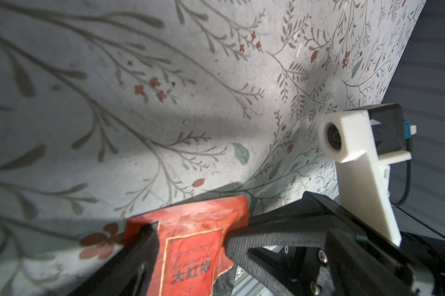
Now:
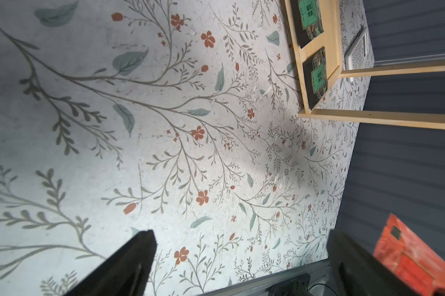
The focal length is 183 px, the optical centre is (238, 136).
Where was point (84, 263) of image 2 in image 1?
out of view
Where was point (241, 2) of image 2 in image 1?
out of view
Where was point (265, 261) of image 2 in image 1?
hidden
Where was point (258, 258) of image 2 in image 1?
hidden
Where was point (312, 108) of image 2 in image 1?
out of view
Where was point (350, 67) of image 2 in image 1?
out of view
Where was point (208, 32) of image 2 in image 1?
out of view
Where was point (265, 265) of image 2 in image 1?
hidden
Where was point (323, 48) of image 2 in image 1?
out of view
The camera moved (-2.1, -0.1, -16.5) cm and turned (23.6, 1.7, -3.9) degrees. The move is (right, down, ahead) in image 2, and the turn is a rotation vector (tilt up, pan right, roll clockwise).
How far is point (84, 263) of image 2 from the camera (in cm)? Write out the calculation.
Match in image 1: out of view, so can't triangulate
Depth by eye ≈ 14.6 cm
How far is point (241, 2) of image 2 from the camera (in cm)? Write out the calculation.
Match in image 1: out of view, so can't triangulate
Depth by eye ≈ 22.4 cm
